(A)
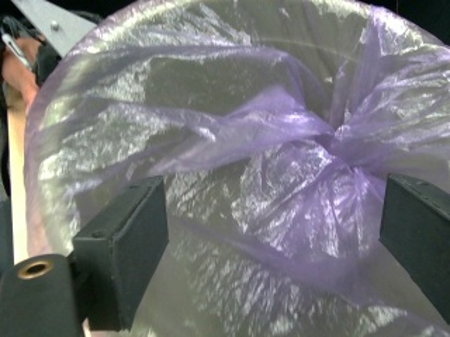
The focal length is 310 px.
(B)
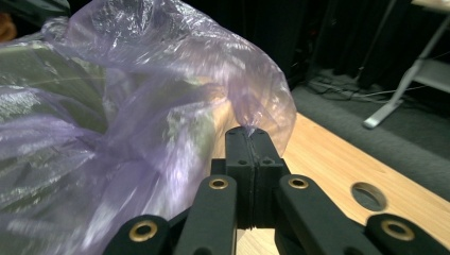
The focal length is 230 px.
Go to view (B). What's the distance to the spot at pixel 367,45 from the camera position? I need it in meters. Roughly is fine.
Close to 1.77 m.
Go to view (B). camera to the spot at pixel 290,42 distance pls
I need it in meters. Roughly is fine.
Somewhere near 1.47 m.
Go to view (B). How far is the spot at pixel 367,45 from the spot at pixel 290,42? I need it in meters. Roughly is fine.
approx 0.76 m
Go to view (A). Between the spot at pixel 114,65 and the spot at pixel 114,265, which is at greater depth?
The spot at pixel 114,65 is the farther one.
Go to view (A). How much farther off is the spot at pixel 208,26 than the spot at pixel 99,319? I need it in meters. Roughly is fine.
Depth difference is 0.11 m.
